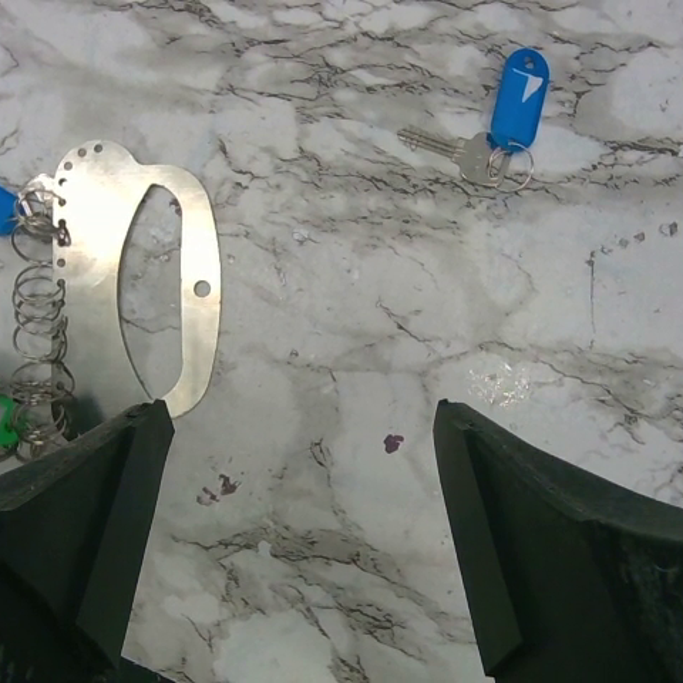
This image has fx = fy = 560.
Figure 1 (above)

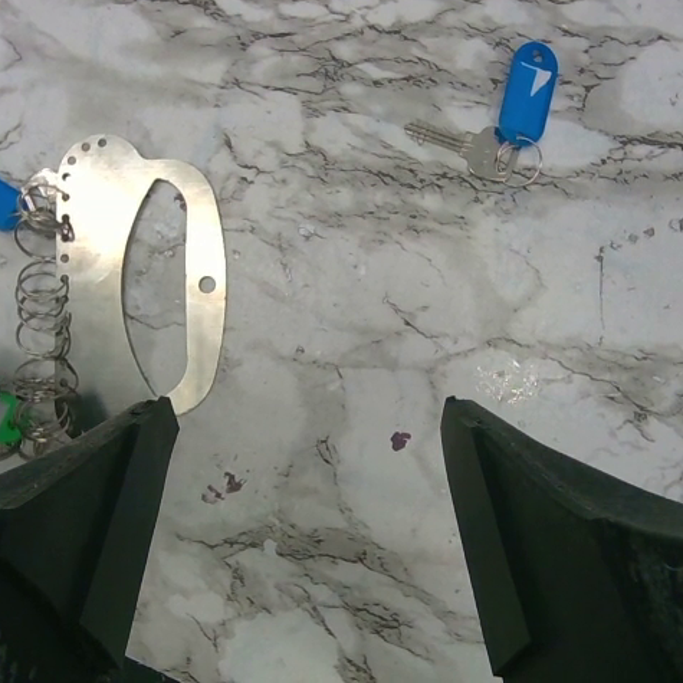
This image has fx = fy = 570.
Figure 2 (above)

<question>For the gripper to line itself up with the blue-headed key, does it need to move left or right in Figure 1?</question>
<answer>Right</answer>
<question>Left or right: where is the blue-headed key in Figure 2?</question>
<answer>Right</answer>
